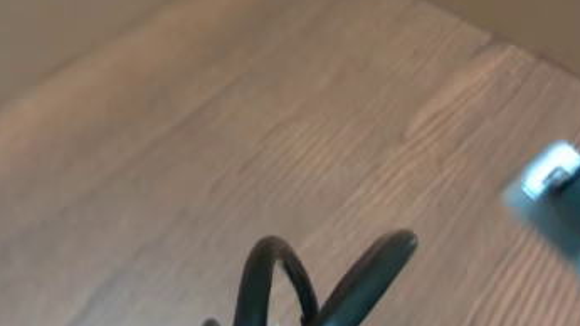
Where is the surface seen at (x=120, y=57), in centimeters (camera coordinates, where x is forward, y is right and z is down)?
(68.8, -21.7, -13.3)

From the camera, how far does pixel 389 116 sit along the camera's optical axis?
2.232 feet

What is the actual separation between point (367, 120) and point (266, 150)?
135 millimetres

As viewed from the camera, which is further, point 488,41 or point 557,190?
point 488,41

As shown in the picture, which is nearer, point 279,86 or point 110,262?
point 110,262

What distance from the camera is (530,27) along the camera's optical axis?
30.12 inches

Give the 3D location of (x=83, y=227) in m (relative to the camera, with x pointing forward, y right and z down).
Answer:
(0.534, -0.208, 0.065)

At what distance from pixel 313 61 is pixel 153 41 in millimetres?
211

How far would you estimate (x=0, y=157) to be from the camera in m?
0.573

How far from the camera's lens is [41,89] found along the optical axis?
640 millimetres

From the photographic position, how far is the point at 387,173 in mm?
623

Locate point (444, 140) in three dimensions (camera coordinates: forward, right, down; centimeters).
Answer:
(66.7, 18.3, -2.6)

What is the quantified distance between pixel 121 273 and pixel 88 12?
0.336 m

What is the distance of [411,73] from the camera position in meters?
0.733

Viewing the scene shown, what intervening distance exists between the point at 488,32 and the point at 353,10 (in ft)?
0.636

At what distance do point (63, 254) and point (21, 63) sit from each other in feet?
0.793

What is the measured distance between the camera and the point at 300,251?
54.8cm

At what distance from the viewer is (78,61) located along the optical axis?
0.675 meters

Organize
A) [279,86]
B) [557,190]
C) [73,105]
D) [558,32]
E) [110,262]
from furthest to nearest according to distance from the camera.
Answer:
1. [558,32]
2. [279,86]
3. [73,105]
4. [110,262]
5. [557,190]

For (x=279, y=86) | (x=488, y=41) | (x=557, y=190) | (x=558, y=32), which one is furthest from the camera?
(x=488, y=41)

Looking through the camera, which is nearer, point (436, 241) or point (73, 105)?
point (436, 241)

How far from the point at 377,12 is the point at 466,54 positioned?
0.455 ft

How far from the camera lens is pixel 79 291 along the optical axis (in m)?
0.492
